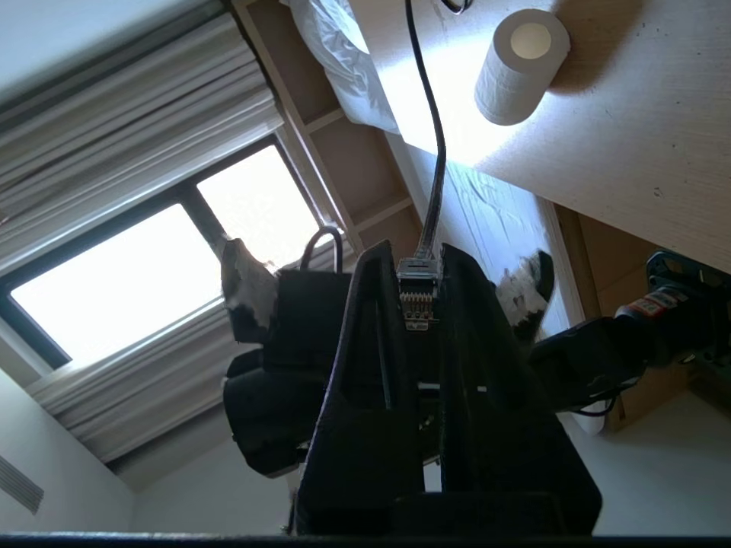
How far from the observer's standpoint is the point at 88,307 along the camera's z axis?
119.26 inches

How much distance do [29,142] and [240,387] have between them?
2.822 meters

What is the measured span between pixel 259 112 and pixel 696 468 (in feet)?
8.702

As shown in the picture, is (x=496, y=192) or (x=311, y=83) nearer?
(x=496, y=192)

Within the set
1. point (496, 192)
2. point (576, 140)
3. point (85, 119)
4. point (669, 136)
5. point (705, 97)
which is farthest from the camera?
point (85, 119)

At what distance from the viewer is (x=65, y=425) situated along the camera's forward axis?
10.181 ft

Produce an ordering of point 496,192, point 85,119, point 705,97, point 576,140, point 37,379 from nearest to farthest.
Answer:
point 705,97
point 576,140
point 496,192
point 85,119
point 37,379

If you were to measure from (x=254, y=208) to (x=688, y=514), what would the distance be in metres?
2.626

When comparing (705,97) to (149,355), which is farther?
(149,355)

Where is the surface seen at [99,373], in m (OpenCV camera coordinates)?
(-1.615, 0.604, 3.011)

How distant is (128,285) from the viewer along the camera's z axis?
304.3cm

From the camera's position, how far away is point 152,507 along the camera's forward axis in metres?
3.208

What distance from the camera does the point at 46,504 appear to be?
103.07 inches

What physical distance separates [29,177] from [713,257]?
2976 mm

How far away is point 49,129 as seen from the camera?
250.4cm

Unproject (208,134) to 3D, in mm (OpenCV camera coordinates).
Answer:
(-854, -762, 2700)

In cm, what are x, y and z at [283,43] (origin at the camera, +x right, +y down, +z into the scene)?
(-41.9, -118.8, 254.4)

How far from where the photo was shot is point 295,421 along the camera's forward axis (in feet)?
0.997

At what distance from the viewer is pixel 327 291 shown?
24.2cm

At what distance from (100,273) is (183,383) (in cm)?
85.8

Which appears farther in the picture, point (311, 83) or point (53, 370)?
point (53, 370)

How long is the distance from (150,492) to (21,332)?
1.333 metres

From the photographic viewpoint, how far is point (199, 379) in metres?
3.222
